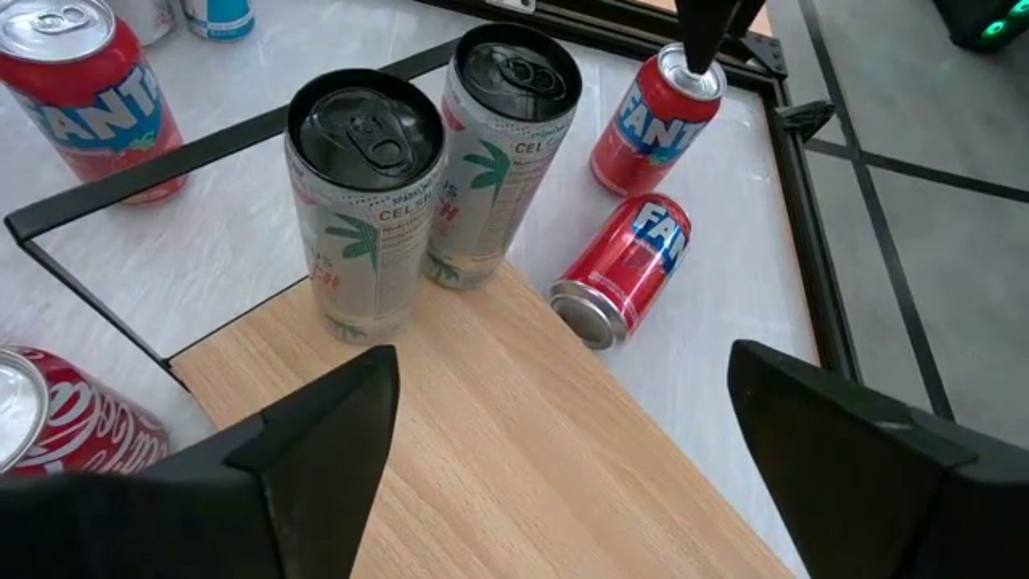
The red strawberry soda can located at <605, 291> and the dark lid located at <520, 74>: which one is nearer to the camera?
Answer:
the dark lid
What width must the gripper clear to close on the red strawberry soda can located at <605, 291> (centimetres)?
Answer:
6.0 centimetres
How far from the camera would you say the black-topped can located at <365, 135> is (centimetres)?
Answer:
18.4 centimetres
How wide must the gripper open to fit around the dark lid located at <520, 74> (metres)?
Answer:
0.054 metres
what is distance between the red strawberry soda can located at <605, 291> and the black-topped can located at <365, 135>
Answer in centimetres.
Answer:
20.2 centimetres
